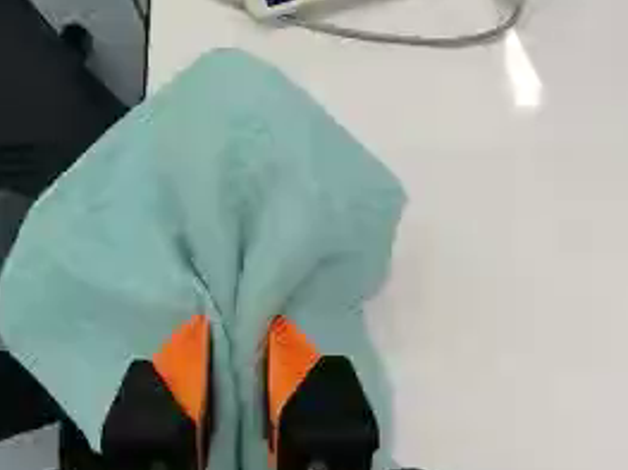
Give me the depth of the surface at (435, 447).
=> 29.9 cm
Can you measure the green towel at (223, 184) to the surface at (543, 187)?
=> 22.5 cm
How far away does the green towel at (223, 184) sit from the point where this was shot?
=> 18.7 cm
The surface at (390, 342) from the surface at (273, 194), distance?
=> 15.4 cm
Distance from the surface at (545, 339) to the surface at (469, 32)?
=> 19.0 cm
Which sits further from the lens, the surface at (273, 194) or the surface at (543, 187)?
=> the surface at (543, 187)
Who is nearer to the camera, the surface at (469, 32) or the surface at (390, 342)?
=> the surface at (390, 342)
